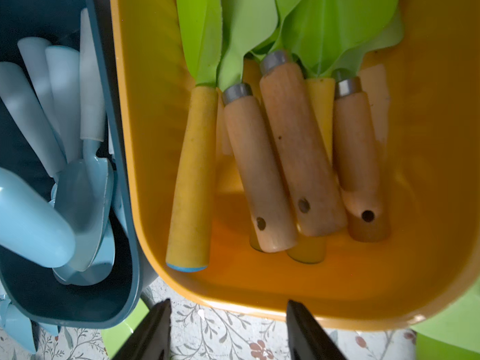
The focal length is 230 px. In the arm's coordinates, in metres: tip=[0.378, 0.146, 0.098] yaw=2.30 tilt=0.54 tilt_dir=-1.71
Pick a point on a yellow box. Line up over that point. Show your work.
Yellow box: at (444, 232)
Going straight down, the gripper lands at: (257, 274)
Offset right in the picture ~ 0.082 m
Offset up in the picture ~ 0.032 m
Picture right, in the arm's axes = (cos(yaw), sin(yaw)) = (cos(2.30), sin(2.30)) = (-0.666, 0.746)
Picture up, in the arm's axes = (-sin(yaw), cos(yaw)) = (-0.746, -0.666)
Move = offset right * picture right + offset up * picture up = 0.082 * (-0.666, 0.746) + 0.032 * (-0.746, -0.666) = (-0.078, 0.040) m
Target = tip + move = (0.378, 0.146) + (-0.078, 0.040) = (0.300, 0.186) m
Length of the move = sqrt((-0.078)**2 + 0.040**2) = 0.088 m
Already lined up (within 0.02 m)? 0.088 >= 0.02, so no
